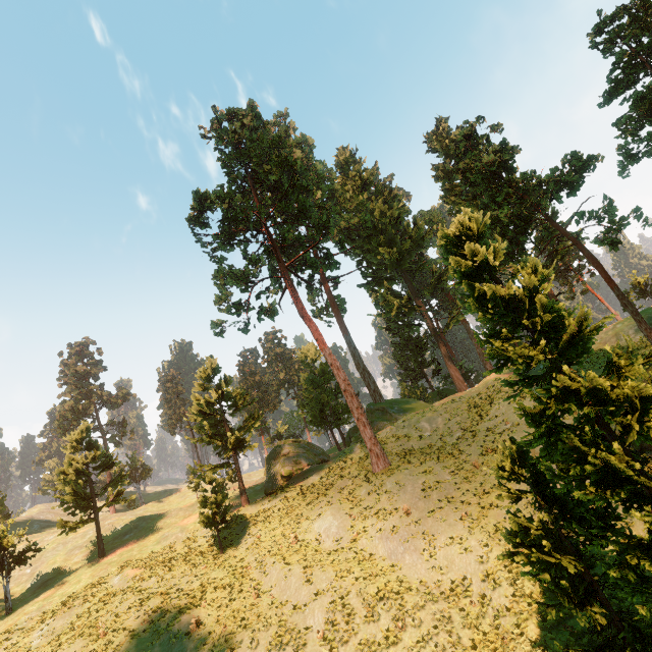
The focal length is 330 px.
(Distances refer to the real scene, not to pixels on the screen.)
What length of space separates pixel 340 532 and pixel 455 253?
21.6m

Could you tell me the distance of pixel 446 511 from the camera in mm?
21797

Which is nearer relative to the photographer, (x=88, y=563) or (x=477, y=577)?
(x=477, y=577)

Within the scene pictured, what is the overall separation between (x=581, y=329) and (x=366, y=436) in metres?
22.5

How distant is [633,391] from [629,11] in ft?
110

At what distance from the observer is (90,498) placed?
121ft

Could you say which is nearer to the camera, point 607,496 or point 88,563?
point 607,496

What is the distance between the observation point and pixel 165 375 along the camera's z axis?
71375mm

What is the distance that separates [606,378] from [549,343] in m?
2.07

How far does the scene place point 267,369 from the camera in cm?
7244

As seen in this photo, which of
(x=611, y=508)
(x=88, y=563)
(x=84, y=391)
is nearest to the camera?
(x=611, y=508)

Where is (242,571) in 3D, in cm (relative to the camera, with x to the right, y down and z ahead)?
(-595, 1757, 2338)

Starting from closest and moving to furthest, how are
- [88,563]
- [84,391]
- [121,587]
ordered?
1. [121,587]
2. [88,563]
3. [84,391]

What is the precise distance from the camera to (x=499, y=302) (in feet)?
34.4

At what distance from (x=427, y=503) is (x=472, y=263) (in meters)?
19.3

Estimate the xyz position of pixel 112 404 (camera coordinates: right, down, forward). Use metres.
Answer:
(-41.70, 15.42, 63.69)

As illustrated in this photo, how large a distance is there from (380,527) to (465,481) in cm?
709

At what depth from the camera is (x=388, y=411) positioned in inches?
1703

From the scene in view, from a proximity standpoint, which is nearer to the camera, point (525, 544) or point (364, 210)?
point (525, 544)

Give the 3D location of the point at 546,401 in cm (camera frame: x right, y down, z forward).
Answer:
(658, 226, 973)

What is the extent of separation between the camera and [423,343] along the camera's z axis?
2350 inches

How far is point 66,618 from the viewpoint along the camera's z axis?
77.0 ft

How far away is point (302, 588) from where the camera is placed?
19.7m
